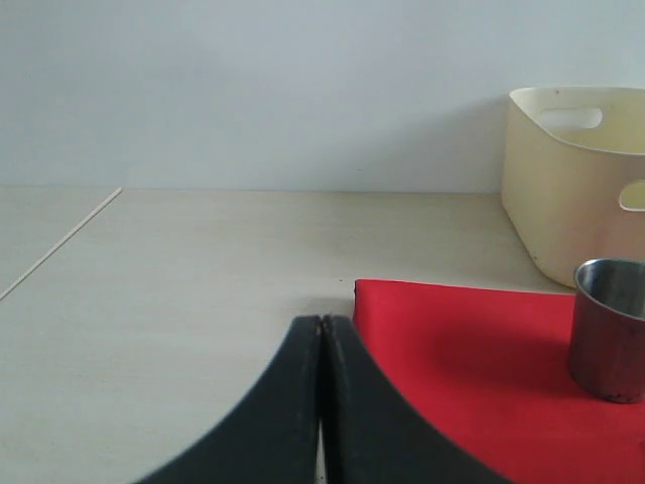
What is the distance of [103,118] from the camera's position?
2.255ft

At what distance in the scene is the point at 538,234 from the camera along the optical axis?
515mm

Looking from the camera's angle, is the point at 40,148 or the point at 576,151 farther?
the point at 40,148

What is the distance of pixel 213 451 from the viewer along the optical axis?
0.064 meters

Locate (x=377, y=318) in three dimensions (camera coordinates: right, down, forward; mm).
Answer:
(49, 85, 429)

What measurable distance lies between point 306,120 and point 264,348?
346 millimetres

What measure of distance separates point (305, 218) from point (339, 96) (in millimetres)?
166

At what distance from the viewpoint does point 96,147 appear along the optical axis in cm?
70.8

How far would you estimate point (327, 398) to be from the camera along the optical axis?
9.7 centimetres

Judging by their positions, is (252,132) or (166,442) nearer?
(166,442)

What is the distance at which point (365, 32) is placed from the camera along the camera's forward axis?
0.610 metres

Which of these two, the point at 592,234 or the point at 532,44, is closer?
the point at 592,234

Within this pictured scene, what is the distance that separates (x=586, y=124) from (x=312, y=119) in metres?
0.351

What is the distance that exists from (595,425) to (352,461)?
1.129ft

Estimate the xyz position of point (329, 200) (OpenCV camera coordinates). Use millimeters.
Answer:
(12, -27, 687)

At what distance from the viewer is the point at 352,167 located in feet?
2.265

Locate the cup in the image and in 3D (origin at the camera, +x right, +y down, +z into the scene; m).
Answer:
(610, 327), at (0.191, 0.071, 0.330)

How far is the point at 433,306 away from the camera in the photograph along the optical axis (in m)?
0.447
